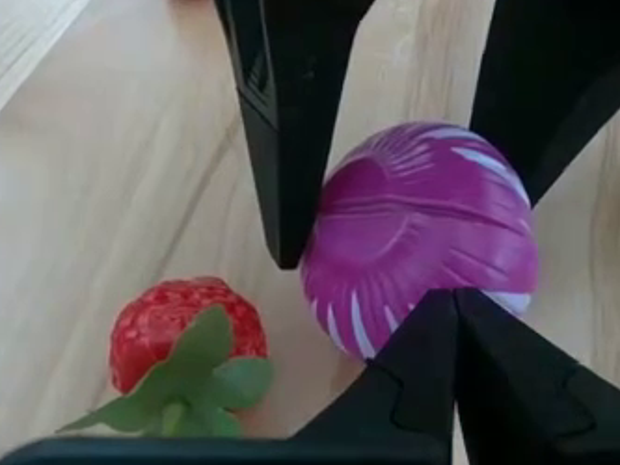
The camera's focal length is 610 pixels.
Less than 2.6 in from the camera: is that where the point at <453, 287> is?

no

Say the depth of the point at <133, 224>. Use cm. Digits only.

16.9

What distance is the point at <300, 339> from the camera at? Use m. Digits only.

0.148

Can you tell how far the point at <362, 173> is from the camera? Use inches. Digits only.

4.9

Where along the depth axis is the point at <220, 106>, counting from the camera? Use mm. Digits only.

192

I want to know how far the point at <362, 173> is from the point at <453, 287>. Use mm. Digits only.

31

